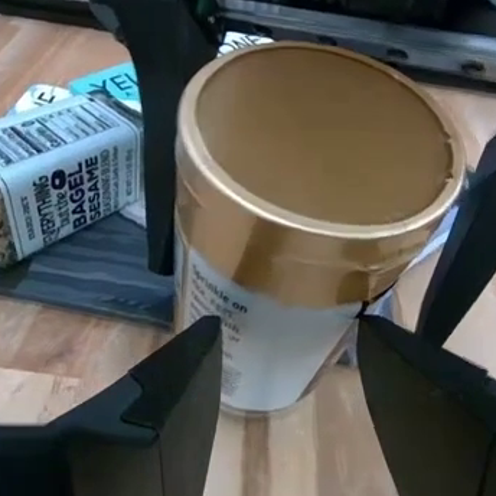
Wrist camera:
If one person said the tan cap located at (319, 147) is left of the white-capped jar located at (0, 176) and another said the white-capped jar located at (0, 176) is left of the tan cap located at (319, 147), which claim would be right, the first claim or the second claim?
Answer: The second claim
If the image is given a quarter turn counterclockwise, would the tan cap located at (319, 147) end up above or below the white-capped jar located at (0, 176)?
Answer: Above
